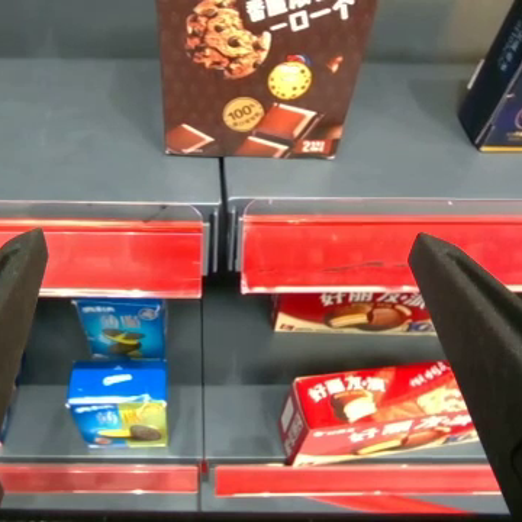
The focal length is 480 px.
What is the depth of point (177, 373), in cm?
57.5
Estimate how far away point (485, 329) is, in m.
0.093
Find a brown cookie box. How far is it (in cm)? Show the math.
Position in the image: (260, 73)
Edge pixels: (161, 79), (355, 79)
Size in the image = 355 − 161 = 194 px
Physical size ≈ 8.4 cm
Depth = focal length × physical size ÷ size in the image = 480 × 8.4 ÷ 194 = 20.8 cm
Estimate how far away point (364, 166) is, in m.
0.235
